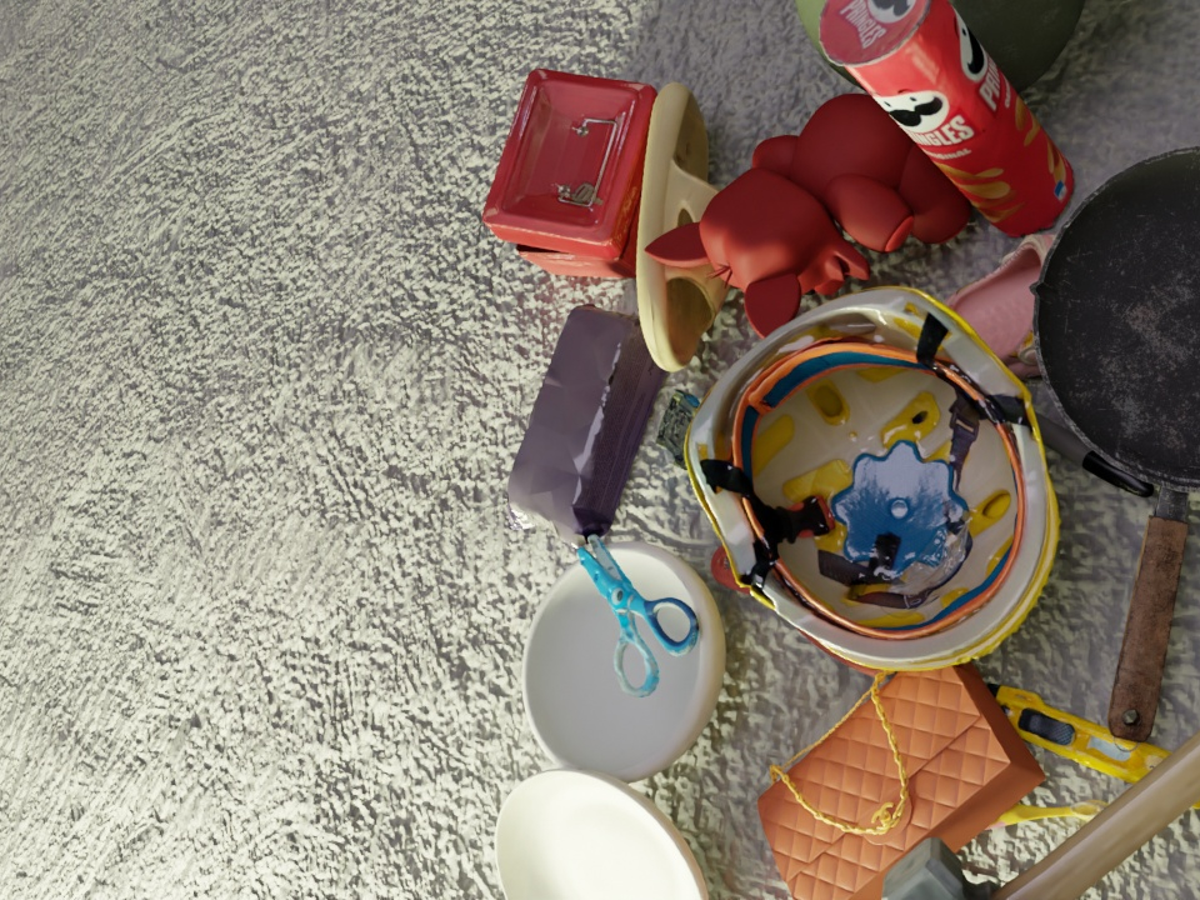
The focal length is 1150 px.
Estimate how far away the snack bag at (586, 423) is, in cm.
96.1
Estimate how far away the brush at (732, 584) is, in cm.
81.1
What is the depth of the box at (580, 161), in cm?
101.8
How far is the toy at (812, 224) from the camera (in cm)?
83.1
